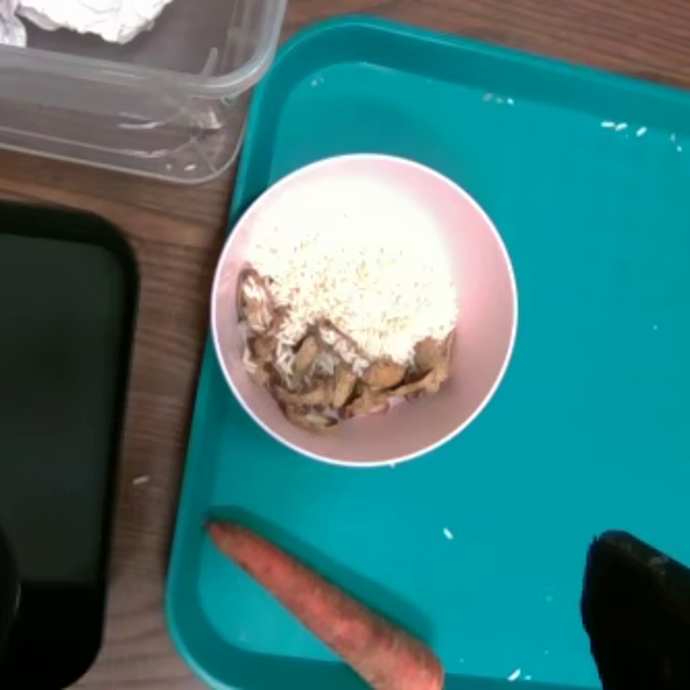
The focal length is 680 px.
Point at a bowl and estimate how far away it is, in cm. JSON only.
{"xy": [390, 438], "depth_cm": 27.3}
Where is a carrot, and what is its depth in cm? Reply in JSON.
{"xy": [380, 657], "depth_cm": 28.5}
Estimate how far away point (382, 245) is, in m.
0.290
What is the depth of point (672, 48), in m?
0.328
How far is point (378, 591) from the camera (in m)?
0.311
